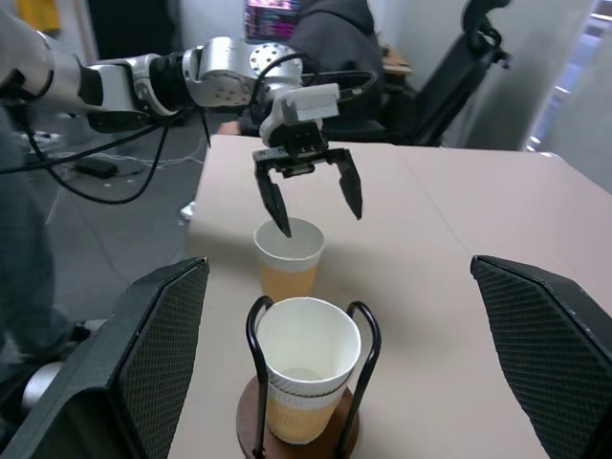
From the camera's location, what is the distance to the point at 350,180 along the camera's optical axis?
387 mm

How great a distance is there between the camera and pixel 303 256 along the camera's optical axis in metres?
0.404

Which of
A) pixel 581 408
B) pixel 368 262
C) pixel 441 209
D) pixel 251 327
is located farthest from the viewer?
pixel 441 209

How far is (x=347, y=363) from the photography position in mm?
270

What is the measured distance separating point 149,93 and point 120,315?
40.8 cm

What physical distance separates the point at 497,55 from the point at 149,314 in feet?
4.772

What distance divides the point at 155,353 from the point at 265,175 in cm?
31.7

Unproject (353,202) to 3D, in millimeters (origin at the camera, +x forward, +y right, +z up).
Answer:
(392, 55, 28)

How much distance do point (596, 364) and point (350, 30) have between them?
1.224m

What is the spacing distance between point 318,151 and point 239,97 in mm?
110

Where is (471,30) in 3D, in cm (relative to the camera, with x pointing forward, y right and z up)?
(123.8, 56.7, 66.1)

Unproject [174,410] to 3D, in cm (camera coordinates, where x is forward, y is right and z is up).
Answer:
(7.6, -2.6, -3.7)

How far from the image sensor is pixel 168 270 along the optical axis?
0.283ft

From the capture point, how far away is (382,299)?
0.437 m

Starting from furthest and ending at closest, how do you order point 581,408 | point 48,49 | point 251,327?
1. point 48,49
2. point 251,327
3. point 581,408

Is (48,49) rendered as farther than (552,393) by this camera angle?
Yes

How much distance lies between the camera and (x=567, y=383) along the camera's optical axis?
6.7 centimetres

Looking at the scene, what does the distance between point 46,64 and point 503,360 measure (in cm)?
41.2

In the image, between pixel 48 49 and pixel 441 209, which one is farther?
pixel 441 209

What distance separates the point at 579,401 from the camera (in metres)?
0.064

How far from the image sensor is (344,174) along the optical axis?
390 millimetres

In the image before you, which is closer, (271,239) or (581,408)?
(581,408)

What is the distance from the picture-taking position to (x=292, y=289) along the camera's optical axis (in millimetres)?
392
